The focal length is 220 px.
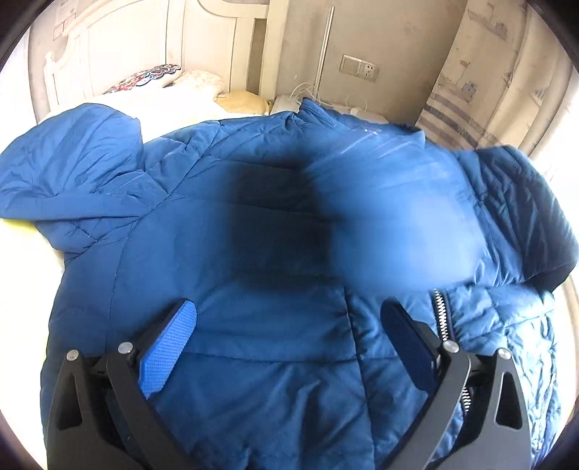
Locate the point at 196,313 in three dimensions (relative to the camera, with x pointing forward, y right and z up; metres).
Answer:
(0.101, -0.046, -0.037)

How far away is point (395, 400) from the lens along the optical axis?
7.8 centimetres

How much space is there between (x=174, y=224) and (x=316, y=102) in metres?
0.899

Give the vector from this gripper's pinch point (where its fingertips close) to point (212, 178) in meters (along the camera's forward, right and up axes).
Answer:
(0.031, -0.059, 0.081)

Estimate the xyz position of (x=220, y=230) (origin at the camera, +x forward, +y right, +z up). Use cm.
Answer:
(13.5, -4.3, 0.5)

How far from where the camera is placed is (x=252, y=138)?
0.668ft

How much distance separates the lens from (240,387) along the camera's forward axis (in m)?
0.080

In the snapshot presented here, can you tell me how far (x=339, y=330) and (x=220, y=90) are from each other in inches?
37.53

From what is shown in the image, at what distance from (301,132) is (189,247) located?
0.172 meters

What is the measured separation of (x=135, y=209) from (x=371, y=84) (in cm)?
104.9

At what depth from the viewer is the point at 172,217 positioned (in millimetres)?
134

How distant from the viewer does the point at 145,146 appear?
0.173 m

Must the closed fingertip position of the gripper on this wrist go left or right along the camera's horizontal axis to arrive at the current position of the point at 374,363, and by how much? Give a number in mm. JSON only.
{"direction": "right", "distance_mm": 43}

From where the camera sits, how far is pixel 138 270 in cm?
10.6

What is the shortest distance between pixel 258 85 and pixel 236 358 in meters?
0.997

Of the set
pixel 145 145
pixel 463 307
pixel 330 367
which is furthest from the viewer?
pixel 145 145

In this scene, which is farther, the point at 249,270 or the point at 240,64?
the point at 240,64

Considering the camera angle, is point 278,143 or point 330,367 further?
point 278,143

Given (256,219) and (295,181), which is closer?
(256,219)

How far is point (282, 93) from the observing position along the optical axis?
0.825 meters

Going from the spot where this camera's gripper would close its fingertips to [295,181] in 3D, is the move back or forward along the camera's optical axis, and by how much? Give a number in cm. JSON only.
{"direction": "forward", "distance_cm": 4.3}

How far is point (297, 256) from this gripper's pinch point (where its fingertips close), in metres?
0.025

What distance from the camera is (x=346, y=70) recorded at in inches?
28.78

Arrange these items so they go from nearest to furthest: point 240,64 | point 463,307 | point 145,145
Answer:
point 463,307
point 145,145
point 240,64

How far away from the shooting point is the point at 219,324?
0.327 feet

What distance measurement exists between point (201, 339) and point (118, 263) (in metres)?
0.069

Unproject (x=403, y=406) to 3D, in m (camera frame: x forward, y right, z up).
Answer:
(0.075, 0.056, -0.082)
